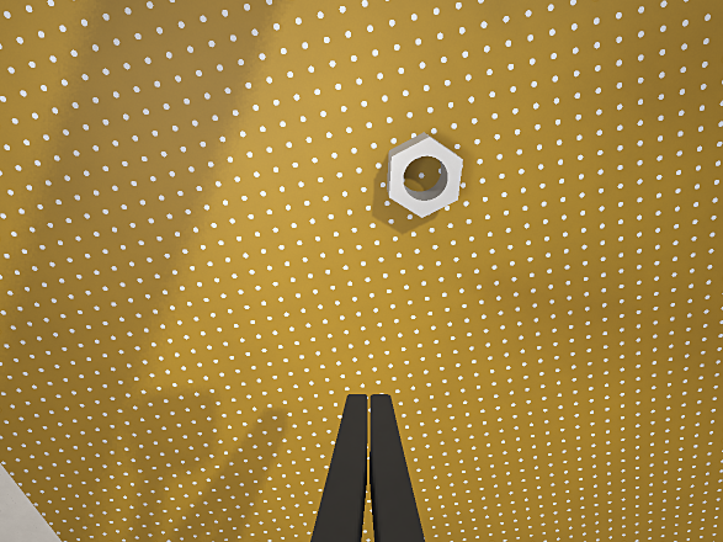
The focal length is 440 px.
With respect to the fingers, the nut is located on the right.
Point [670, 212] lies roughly 20.0 centimeters from the fingertips.
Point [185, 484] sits 23.2 centimeters from the gripper's fingertips.
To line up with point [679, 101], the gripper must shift right.
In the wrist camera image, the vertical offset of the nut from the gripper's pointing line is 3.9 centimeters up.
